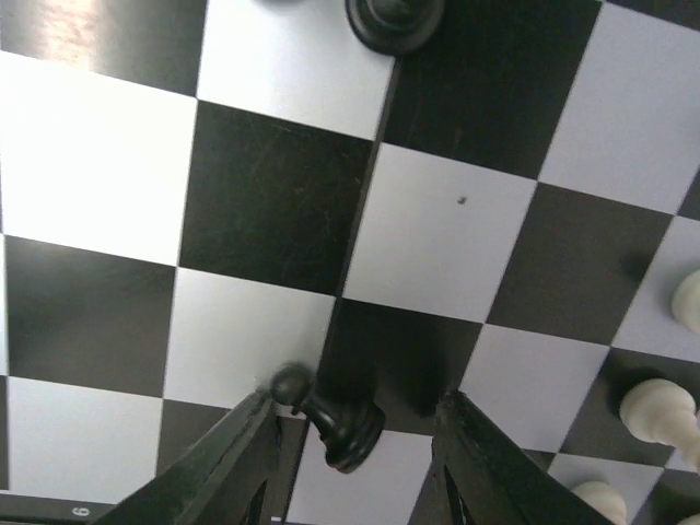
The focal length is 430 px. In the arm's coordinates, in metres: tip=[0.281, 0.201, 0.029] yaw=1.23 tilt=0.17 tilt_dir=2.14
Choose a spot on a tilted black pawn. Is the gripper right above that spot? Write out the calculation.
Tilted black pawn: at (345, 428)
Going straight down, the gripper lands at: (355, 413)
Gap right in the image ≈ -0.003 m
Gap up in the image ≈ 0.000 m
Image right, in the arm's axes = (cos(yaw), sin(yaw)) = (cos(1.23), sin(1.23)) = (0.334, 0.942)
Image up, in the arm's axes = (-sin(yaw), cos(yaw)) = (-0.942, 0.334)
Move = gap right · image right + gap up · image up = -0.003 · (0.334, 0.942) + 0.000 · (-0.942, 0.334) = (-0.001, -0.003) m
Goal = tip + move = (0.281, 0.201) + (-0.001, -0.003) = (0.280, 0.198) m
Distance to move = √((-0.001)² + (-0.003)²) = 0.003 m
Lined up (within 0.02 m)? 0.003 < 0.02, so yes
